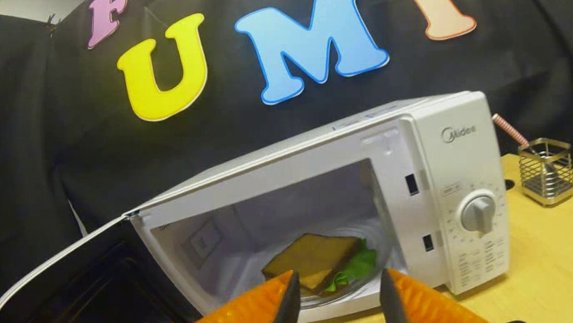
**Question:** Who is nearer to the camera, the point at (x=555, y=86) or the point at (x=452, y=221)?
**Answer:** From the camera's viewpoint, the closer of the point at (x=555, y=86) and the point at (x=452, y=221) is the point at (x=452, y=221).

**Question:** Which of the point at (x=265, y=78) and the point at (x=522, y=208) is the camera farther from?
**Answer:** Depth comparison of the point at (x=265, y=78) and the point at (x=522, y=208): the farther is the point at (x=265, y=78).

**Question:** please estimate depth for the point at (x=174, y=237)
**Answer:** Looking through the camera, the point at (x=174, y=237) is about 29.1 cm away.

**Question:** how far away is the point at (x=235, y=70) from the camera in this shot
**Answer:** Looking through the camera, the point at (x=235, y=70) is about 68.0 cm away.

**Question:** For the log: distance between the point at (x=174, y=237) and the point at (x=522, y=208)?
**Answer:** The segment joining the point at (x=174, y=237) and the point at (x=522, y=208) has a length of 53.9 cm.

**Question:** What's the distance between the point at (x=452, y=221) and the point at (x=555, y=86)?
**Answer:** Measured point to point, the point at (x=452, y=221) and the point at (x=555, y=86) are 67.3 cm apart.

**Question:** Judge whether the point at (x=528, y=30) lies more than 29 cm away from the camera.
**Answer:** Yes

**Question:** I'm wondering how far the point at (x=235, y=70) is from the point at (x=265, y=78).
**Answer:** The estimated distance from the point at (x=235, y=70) to the point at (x=265, y=78) is 9.1 cm.

